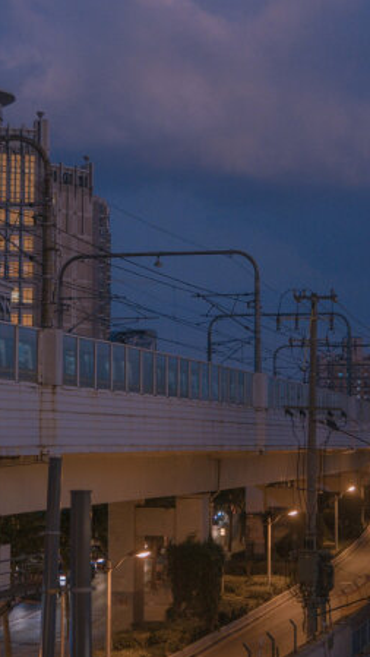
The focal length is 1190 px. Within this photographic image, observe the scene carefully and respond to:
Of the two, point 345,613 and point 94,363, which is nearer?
point 94,363

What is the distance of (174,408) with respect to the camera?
3630 centimetres

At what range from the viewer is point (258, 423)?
152 feet

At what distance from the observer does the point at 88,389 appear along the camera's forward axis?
96.5ft

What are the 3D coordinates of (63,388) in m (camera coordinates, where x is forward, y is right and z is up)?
(27.79, -2.84, -1.40)

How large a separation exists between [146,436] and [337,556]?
123 feet

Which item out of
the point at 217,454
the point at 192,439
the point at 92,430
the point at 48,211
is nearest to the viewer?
the point at 48,211

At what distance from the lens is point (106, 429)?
1209 inches

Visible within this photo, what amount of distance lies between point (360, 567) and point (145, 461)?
30538 millimetres

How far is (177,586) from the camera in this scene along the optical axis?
43.0 m

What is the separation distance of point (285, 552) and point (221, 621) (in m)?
28.2

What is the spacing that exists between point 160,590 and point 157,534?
38.7 ft

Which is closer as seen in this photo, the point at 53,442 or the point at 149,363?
the point at 53,442

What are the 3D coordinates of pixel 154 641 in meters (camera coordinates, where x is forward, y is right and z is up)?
(39.31, -1.01, -10.27)

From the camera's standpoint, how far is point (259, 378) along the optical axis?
4608cm

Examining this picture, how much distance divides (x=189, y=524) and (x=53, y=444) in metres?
21.0

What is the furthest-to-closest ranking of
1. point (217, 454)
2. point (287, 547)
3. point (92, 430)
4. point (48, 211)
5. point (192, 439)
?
point (287, 547) > point (217, 454) > point (192, 439) > point (92, 430) > point (48, 211)

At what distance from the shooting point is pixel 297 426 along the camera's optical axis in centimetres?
5291

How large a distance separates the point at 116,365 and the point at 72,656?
17.7 m

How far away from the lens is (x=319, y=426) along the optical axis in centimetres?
6924

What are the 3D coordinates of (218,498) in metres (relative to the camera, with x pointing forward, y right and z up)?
(76.64, 2.15, -10.88)

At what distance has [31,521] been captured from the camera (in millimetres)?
51770
